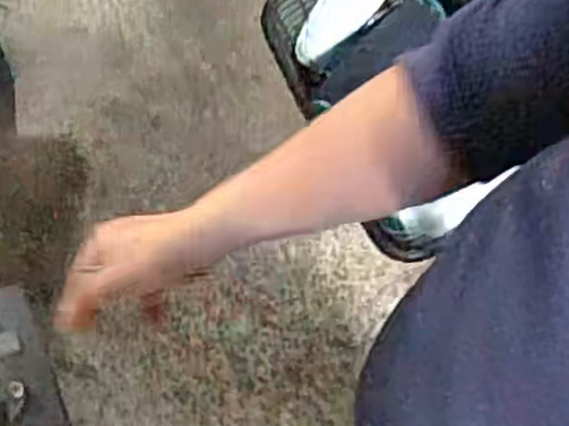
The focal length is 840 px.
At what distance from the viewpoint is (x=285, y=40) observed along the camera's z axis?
0.944 meters

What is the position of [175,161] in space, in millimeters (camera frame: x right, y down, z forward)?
(-188, -90, 1440)

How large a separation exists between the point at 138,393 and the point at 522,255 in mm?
1130

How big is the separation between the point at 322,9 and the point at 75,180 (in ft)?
2.497

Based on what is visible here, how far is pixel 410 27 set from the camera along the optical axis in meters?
0.902

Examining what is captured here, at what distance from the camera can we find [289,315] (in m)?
1.407

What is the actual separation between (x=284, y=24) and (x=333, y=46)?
0.203 ft

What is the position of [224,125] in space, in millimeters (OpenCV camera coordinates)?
(-108, -155, 1492)

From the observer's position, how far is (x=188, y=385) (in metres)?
1.355

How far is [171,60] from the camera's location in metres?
1.460

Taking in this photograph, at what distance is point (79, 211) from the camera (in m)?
1.367

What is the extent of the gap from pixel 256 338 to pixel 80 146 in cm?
47.8

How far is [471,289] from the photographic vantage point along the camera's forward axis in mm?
297

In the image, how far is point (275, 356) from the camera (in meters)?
1.390

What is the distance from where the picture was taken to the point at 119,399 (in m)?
1.321

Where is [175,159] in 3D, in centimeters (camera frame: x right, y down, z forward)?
(-18.8, -9.2, 144.0)
